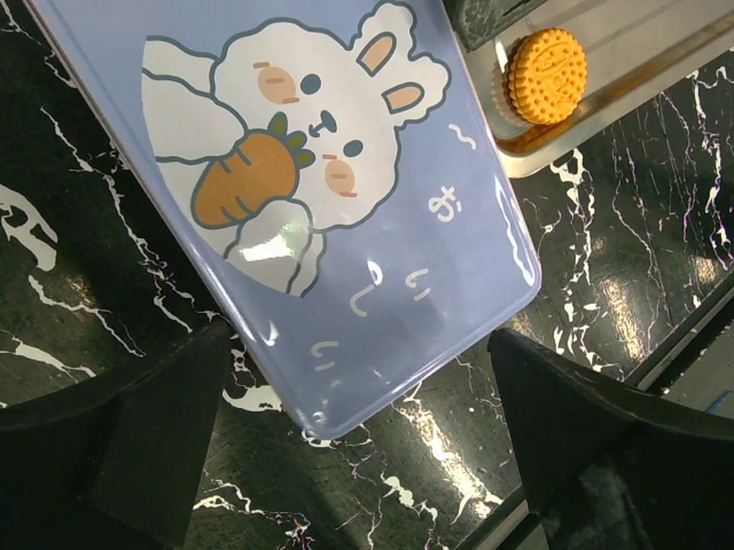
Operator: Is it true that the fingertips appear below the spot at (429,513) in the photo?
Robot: No
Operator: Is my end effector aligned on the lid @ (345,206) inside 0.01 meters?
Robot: No
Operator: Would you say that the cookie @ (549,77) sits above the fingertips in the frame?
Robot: Yes
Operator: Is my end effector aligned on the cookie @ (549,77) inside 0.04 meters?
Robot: No
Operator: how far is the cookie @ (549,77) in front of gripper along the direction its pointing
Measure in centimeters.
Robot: 15.3 centimeters
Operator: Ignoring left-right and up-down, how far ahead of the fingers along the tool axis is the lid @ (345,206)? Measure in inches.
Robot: 1.4 inches
